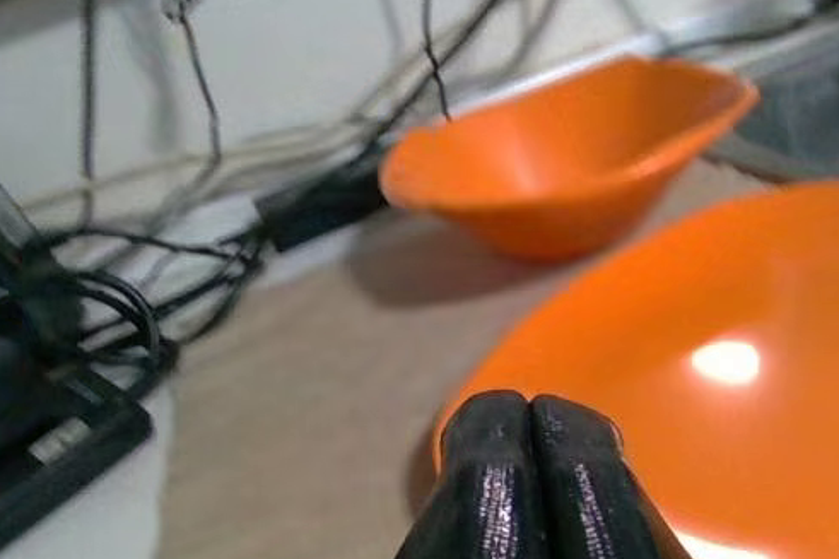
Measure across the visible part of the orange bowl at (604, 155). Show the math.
True size: about 15.1 cm
Edges: (436, 213), (752, 104)
Apparent size = sqrt((752 - 436)^2 + (213 - 104)^2) = 334 px
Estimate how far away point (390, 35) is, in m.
0.514
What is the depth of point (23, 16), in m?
0.446
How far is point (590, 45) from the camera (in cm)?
57.4
